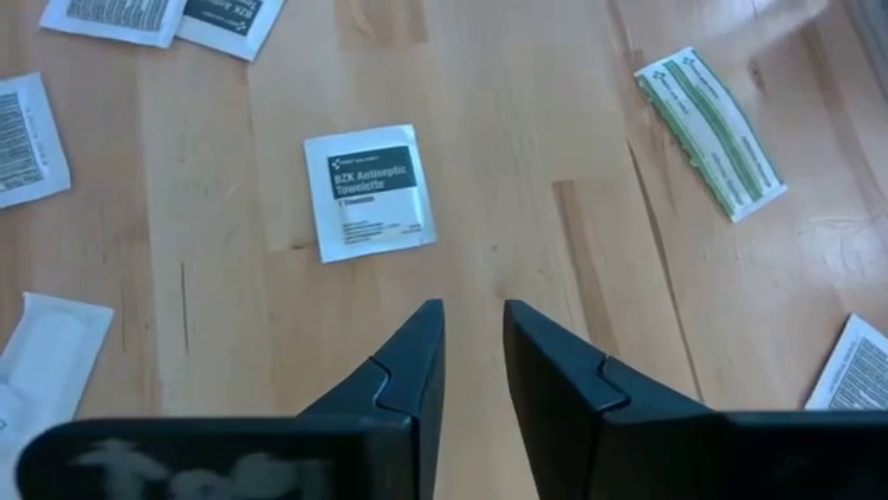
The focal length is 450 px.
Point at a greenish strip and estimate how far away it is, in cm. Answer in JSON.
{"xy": [711, 132], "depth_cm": 22.4}
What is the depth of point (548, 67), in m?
0.224
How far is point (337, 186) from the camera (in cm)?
19.7
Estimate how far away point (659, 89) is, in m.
0.228
